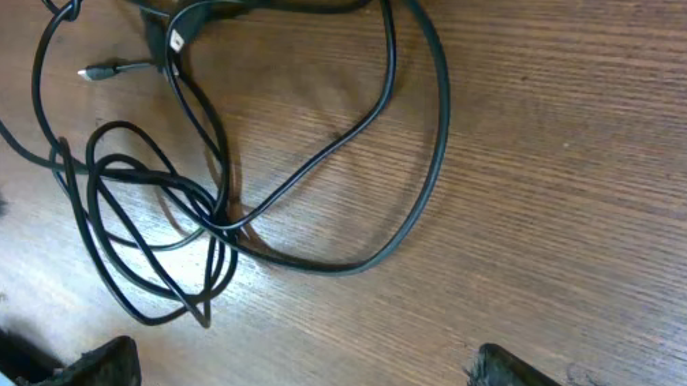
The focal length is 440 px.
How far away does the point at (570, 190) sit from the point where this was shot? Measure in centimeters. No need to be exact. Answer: That's 17cm.
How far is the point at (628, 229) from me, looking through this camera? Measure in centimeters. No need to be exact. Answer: Roughly 16cm from the viewpoint.
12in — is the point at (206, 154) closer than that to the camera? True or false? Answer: true
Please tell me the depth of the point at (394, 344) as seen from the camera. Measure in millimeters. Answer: Roughly 211mm.
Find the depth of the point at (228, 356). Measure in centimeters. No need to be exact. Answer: The camera is 26cm from the point at (228, 356).
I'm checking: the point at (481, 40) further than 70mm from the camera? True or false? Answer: true
